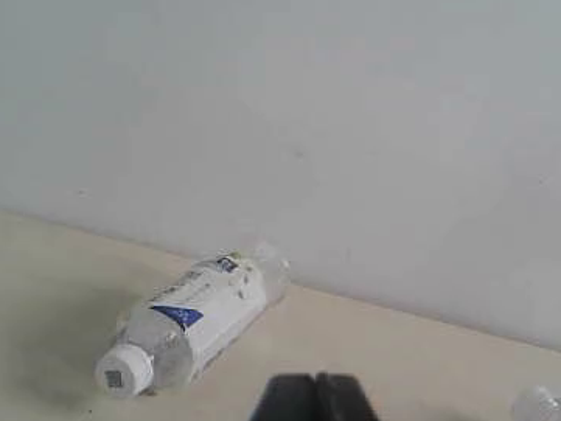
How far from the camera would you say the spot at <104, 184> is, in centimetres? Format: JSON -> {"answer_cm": 66.1}
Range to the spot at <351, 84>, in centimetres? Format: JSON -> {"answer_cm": 64.6}
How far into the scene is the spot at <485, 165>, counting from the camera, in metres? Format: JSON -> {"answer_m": 0.695}
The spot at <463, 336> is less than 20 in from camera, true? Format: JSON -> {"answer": false}
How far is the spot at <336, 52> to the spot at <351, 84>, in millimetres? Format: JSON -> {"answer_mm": 31}
